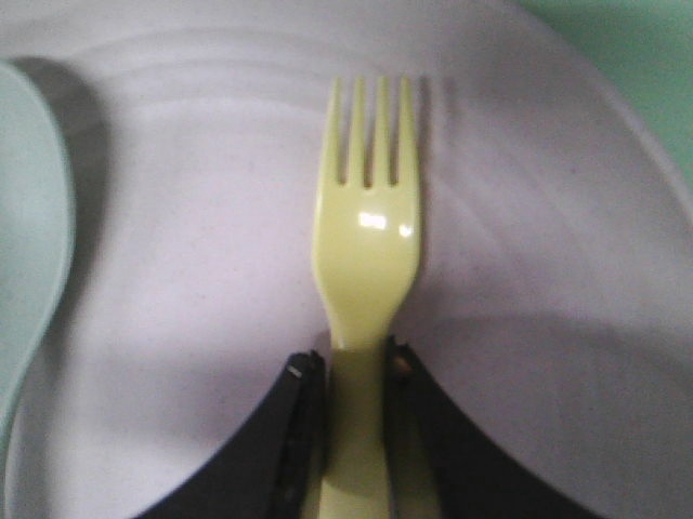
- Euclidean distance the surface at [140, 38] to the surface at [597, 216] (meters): 0.11
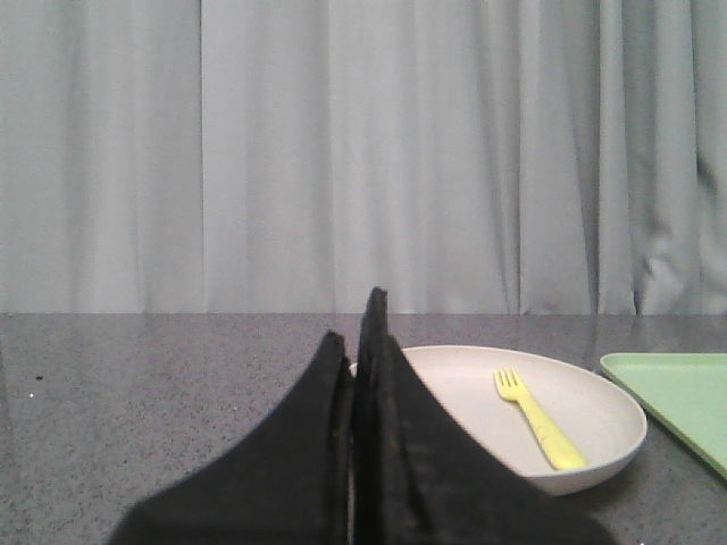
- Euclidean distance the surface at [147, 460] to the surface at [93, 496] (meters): 0.05
